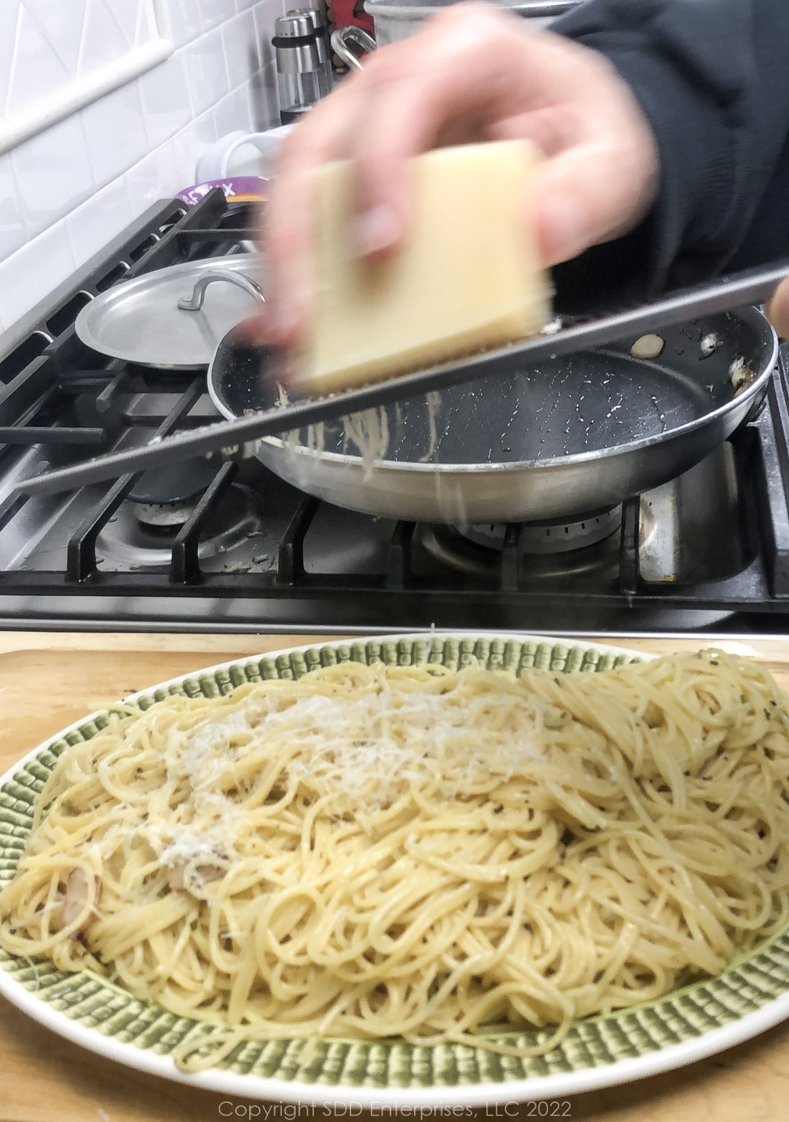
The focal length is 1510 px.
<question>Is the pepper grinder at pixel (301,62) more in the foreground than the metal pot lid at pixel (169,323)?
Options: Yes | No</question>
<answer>No</answer>
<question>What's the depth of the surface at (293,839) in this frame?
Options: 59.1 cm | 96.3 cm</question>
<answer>96.3 cm</answer>
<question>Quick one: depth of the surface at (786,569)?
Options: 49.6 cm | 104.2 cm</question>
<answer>104.2 cm</answer>
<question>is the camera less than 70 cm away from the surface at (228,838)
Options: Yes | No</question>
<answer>No</answer>
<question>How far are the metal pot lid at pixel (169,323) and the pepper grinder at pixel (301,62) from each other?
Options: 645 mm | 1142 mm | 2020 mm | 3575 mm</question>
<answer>645 mm</answer>
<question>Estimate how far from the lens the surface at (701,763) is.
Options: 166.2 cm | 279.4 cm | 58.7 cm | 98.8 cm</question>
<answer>98.8 cm</answer>
